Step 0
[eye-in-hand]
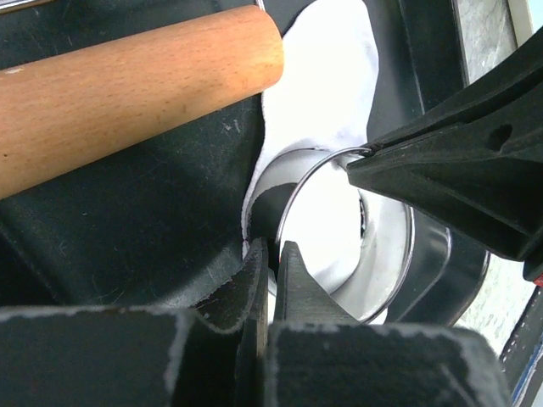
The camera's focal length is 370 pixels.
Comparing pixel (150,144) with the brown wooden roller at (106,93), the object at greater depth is pixel (150,144).
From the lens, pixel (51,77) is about 99 millimetres away.
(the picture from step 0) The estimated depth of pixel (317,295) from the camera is 88 millimetres.
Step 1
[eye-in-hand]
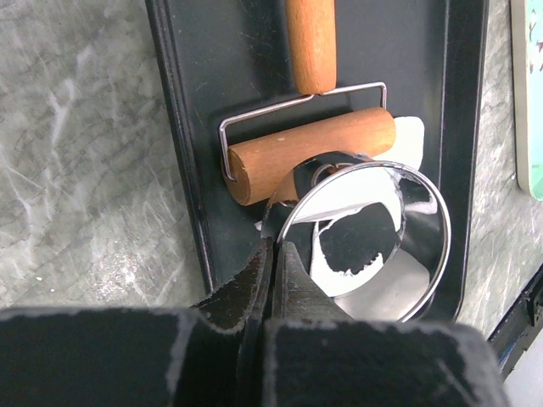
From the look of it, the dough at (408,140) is 268 millimetres from the camera.
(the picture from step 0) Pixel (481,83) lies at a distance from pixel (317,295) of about 93 millimetres.
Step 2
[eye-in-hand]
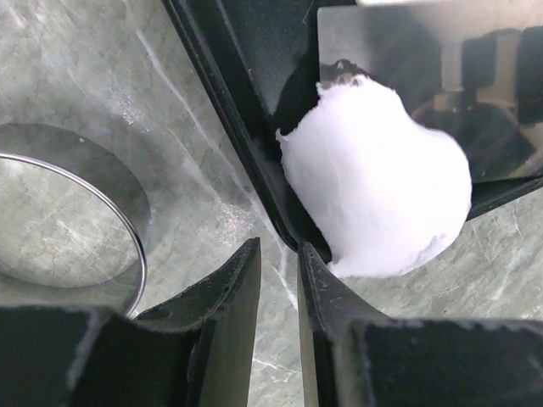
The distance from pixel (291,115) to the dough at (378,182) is 46 millimetres.
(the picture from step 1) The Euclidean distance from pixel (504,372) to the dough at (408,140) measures 445 millimetres.
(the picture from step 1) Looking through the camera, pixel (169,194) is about 185 millimetres away.
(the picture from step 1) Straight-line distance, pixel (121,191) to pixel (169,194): 22 millimetres.
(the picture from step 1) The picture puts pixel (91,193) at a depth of 166 millimetres.
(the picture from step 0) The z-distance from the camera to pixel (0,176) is 97 millimetres.
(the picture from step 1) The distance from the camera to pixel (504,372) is 506 millimetres.
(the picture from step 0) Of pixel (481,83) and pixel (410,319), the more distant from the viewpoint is pixel (410,319).
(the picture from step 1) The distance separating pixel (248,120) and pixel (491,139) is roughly 272 millimetres.
